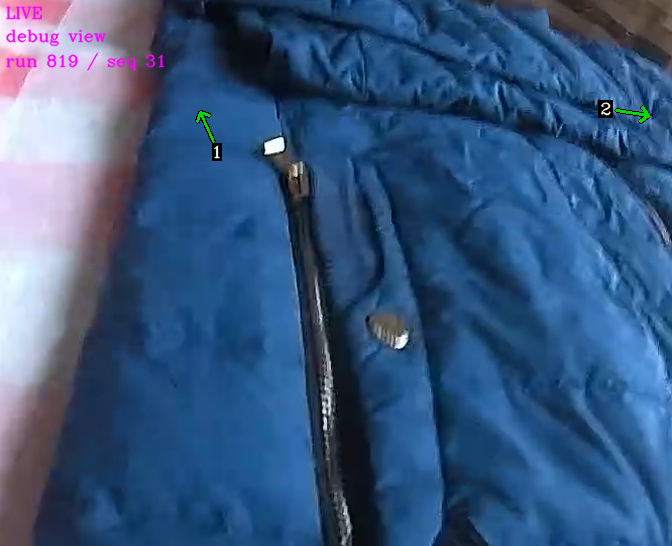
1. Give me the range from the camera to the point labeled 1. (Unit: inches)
9.5 in.
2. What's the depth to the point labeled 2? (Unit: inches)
15.5 in.
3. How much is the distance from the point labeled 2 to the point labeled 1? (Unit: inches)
12.6 in.
